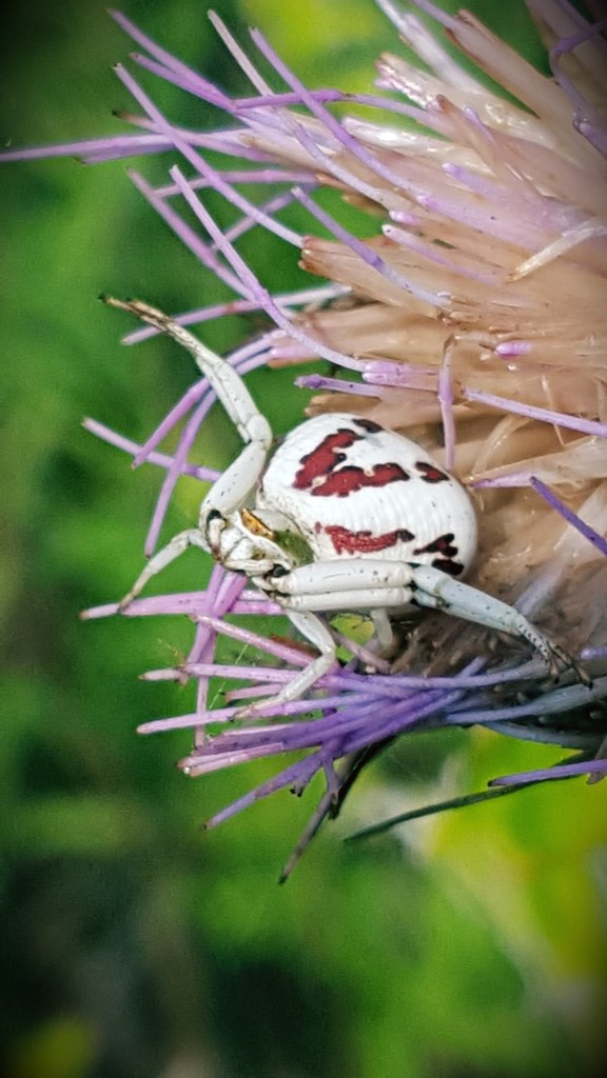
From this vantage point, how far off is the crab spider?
about 0.046 m

